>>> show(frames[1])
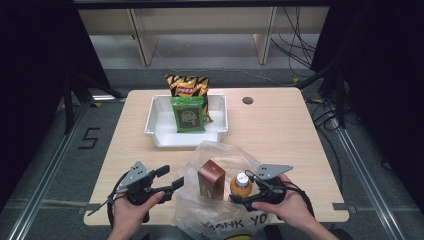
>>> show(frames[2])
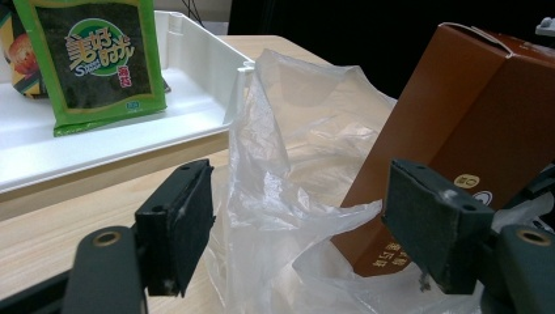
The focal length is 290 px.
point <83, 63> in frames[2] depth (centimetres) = 26
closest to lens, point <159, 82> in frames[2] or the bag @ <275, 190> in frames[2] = bag @ <275, 190> in frames[2]
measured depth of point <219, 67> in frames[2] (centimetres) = 36
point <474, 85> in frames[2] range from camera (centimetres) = 11
